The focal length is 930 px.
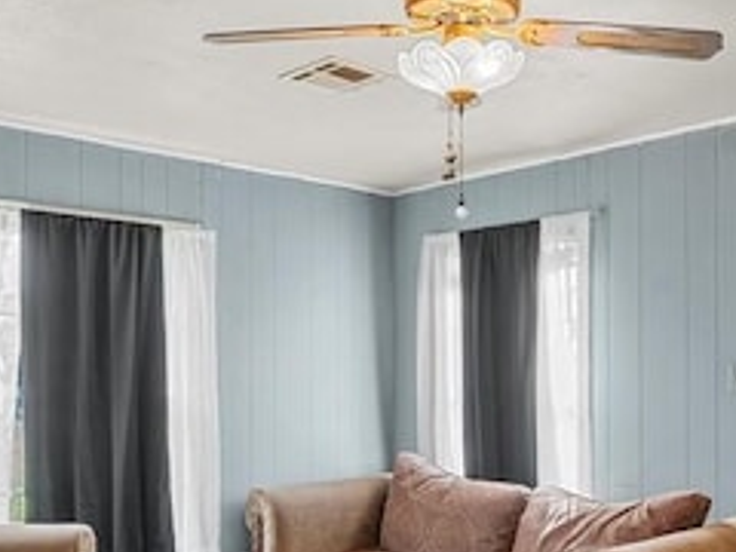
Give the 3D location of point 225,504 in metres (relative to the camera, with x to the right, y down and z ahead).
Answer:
(-0.70, 1.16, 4.63)

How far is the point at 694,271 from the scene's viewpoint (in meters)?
3.87

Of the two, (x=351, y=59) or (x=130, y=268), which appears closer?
(x=351, y=59)

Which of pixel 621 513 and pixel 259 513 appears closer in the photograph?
pixel 621 513

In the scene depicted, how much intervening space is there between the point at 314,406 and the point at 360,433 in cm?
37

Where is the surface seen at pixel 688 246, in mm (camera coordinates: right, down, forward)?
(1373, -116, 3903)

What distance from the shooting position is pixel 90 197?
435 centimetres

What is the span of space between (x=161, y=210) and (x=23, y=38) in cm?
154

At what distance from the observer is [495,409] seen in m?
4.65

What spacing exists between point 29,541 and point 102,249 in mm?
1426

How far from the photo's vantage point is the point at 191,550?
14.5 feet

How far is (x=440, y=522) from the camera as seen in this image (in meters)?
4.36

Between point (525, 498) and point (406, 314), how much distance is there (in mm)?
1528

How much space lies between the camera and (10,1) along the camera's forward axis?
2.78 metres

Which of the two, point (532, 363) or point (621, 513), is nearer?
point (621, 513)

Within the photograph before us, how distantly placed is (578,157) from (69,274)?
2376 millimetres

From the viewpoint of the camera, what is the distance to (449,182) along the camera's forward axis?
505 cm

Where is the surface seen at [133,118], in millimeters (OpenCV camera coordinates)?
(-950, -630, 4018)

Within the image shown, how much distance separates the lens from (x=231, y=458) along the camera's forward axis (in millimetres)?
4674

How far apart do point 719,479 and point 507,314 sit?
1.39 metres

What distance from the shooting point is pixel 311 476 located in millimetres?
4979
